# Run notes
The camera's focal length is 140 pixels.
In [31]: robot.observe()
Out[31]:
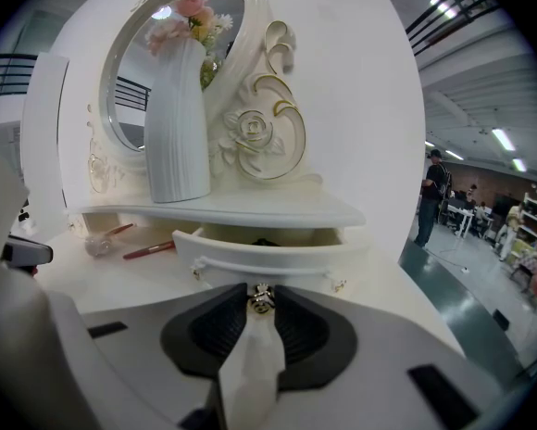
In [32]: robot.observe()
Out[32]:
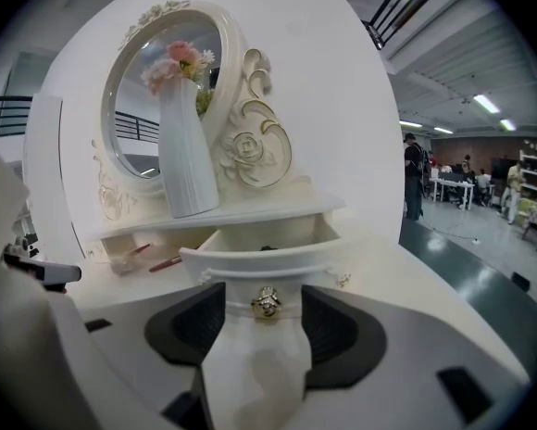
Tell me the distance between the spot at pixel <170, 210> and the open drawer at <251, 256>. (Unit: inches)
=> 7.6 in
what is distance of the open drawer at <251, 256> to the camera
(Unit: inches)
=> 4.0 in
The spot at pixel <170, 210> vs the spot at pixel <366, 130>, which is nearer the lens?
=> the spot at pixel <170, 210>
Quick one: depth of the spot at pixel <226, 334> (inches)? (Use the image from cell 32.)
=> 4.2 in
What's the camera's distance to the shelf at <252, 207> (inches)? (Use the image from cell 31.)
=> 5.4 in
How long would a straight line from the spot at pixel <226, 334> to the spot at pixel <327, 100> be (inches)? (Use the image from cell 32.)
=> 16.3 in
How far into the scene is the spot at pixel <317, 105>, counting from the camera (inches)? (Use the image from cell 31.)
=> 7.5 in
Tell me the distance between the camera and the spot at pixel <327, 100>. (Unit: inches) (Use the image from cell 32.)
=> 9.3 in
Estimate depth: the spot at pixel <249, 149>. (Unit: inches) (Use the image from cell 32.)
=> 9.8 in
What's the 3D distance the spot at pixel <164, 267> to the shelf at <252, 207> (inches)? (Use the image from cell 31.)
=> 6.4 in
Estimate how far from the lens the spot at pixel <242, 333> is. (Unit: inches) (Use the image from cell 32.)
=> 4.2 in
